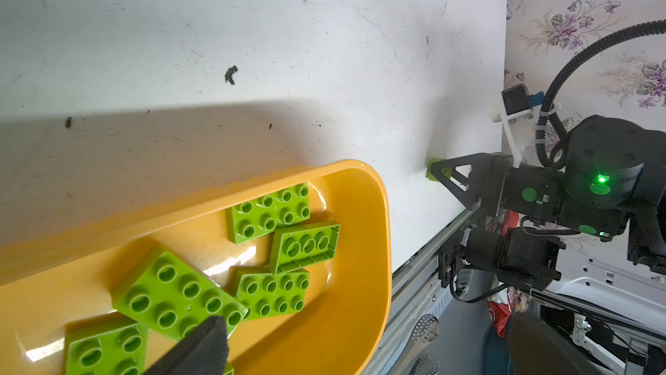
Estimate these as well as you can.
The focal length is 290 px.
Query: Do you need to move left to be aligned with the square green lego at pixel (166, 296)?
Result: Yes
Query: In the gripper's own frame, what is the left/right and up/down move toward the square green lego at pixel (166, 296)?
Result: Left: 0.112 m, down: 0.044 m
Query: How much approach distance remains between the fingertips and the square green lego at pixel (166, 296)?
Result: 0.049 m
